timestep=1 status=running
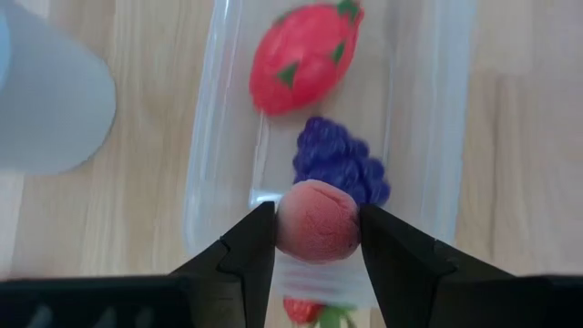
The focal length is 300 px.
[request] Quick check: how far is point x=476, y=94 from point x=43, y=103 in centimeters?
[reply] About 24.5 cm apart.
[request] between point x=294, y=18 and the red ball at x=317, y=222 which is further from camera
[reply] Point x=294, y=18, by depth.
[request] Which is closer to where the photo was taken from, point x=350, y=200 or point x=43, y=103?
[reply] Point x=350, y=200 is in front.
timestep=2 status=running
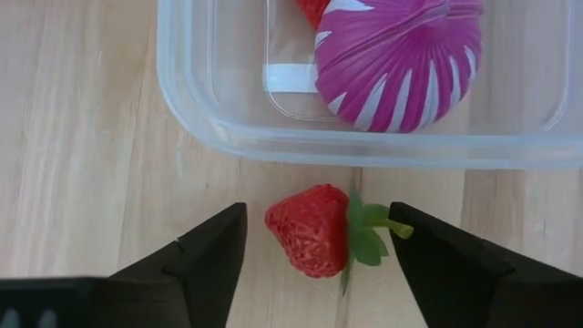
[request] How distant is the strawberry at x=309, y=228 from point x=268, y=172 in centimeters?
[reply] Roughly 3.7 cm in a straight line.
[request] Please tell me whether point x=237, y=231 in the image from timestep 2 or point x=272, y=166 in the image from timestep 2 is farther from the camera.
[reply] point x=272, y=166 in the image from timestep 2
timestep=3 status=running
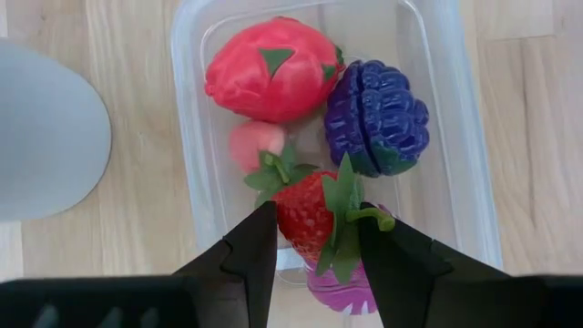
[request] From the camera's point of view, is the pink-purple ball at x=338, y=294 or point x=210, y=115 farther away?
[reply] The more distant is point x=210, y=115.
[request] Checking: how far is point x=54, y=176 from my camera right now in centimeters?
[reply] The camera is 14.4 cm from point x=54, y=176.
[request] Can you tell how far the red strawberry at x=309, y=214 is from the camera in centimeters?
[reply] It's about 10.3 cm away.
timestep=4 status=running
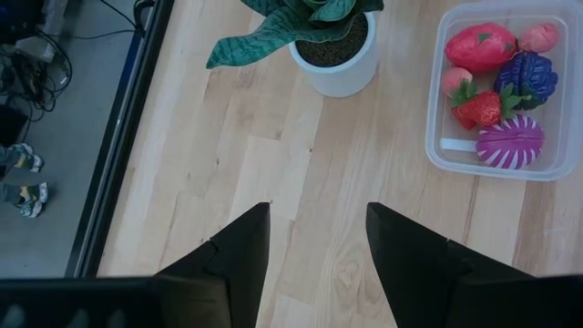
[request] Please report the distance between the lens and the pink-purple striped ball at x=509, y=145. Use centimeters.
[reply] Roughly 27.8 cm.
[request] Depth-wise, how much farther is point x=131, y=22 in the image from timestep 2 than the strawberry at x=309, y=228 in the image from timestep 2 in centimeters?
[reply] Approximately 3.3 cm.
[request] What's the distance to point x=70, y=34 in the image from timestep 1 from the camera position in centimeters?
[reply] Close to 20.4 cm.
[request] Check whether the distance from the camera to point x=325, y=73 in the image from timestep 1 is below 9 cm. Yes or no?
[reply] No.
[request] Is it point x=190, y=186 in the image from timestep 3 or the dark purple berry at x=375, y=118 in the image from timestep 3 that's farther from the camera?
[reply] Point x=190, y=186 in the image from timestep 3 is deeper.
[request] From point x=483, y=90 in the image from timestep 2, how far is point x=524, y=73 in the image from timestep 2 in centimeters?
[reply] Roughly 1.7 cm in a straight line.
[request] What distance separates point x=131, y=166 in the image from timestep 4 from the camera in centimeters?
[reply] Close to 47.7 cm.
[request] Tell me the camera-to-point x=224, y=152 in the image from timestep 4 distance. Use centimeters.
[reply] The camera is 42.5 cm from point x=224, y=152 in the image from timestep 4.
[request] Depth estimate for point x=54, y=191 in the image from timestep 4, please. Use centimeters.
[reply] 177.6 cm.
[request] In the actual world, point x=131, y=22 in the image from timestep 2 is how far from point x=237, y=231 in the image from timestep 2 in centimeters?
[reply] Just about 10.7 cm.
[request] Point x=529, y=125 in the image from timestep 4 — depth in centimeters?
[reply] I'd say 27.5 cm.
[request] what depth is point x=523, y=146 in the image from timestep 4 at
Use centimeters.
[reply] Maybe 27.4 cm.
